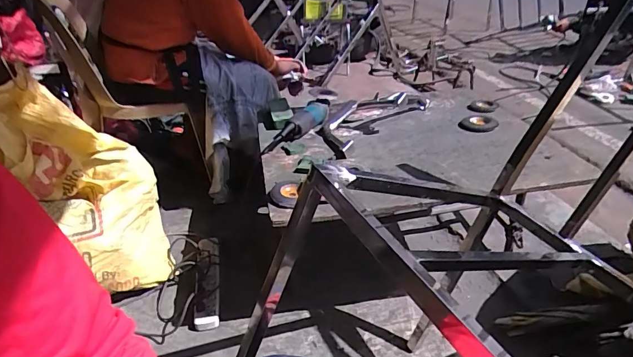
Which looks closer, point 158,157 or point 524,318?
point 524,318

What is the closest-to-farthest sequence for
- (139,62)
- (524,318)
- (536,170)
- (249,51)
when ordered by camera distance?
(536,170)
(524,318)
(139,62)
(249,51)

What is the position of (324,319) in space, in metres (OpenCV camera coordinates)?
(0.020, 0.381, 1.118)

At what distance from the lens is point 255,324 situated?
3.601ft

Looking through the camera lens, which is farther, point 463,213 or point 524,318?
point 463,213

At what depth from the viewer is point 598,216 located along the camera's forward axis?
182.0 cm

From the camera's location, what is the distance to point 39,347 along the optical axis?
10.27 inches

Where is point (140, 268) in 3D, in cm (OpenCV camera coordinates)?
(-48.9, 25.1, 114.1)

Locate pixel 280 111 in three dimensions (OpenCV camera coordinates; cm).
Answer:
(-11.1, -20.9, 128.3)

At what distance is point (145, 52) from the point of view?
1.298m

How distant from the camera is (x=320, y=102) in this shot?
1.289 m

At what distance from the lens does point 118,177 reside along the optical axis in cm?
120.0

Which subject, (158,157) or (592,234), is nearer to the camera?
(592,234)

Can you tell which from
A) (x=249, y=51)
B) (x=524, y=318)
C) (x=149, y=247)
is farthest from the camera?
(x=249, y=51)

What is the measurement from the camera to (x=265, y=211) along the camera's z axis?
5.144 feet

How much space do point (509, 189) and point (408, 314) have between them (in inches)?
17.84

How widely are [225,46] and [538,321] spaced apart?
1.307 meters

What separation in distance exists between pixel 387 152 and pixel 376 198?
27.0 cm

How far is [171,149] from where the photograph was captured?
1.767 m

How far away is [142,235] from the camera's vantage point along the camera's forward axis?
1174mm

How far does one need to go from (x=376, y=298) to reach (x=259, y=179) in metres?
0.678

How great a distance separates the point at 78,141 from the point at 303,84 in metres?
0.864

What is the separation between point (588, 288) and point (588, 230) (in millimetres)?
314
